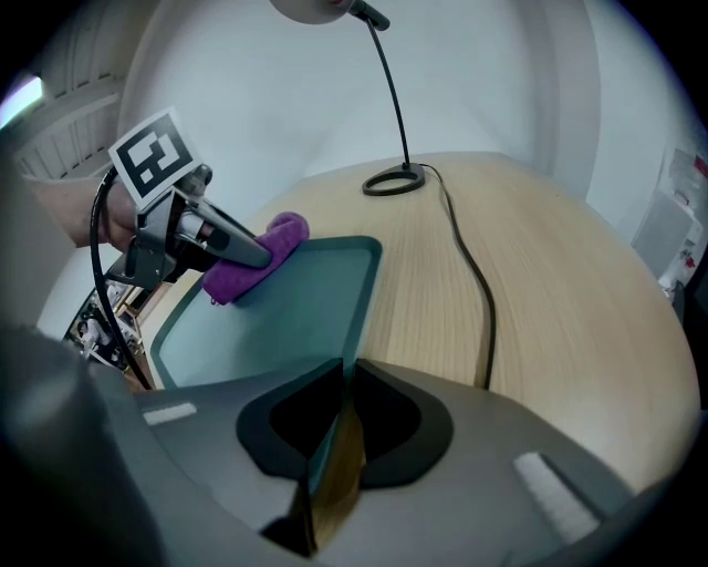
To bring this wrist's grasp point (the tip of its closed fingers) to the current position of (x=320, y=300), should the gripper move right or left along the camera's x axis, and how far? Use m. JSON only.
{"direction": "left", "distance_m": 0.025}

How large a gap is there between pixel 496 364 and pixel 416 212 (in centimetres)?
22.2

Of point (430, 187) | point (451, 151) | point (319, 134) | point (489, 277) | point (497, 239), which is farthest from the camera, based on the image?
point (319, 134)

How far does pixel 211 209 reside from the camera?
0.14 m

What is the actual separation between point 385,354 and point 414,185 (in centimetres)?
32.0

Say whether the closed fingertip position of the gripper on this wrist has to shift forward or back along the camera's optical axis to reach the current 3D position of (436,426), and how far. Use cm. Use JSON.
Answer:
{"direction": "back", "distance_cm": 6.6}

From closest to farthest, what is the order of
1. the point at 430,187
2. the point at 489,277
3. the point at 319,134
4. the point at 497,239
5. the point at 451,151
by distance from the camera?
1. the point at 489,277
2. the point at 497,239
3. the point at 430,187
4. the point at 451,151
5. the point at 319,134

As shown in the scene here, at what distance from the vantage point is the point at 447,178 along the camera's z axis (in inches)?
12.06

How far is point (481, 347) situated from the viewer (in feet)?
0.30

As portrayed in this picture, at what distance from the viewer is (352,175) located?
513 millimetres

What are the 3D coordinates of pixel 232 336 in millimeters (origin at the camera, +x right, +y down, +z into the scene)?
(-130, 58, 151)

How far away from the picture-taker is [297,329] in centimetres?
14.4

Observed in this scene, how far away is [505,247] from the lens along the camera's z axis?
0.460 ft

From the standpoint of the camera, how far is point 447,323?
0.363 ft

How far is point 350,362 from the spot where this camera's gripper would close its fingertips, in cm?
1.6

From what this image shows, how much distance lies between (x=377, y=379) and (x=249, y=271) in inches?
7.11

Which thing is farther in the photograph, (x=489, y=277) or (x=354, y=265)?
(x=354, y=265)

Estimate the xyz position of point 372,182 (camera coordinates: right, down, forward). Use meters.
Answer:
(0.045, -0.246, 0.373)

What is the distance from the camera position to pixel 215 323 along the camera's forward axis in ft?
0.55

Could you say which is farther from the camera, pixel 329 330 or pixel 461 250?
pixel 461 250

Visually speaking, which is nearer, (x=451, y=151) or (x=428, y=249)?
(x=428, y=249)

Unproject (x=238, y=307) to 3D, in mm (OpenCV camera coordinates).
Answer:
(-143, 31, 181)

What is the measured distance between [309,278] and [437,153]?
729 mm

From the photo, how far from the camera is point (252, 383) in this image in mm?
62

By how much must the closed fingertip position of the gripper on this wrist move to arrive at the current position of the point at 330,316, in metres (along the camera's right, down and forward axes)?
(-0.014, -0.024, 0.036)

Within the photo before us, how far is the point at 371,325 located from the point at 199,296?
0.985 ft

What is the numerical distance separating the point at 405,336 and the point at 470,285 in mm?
73
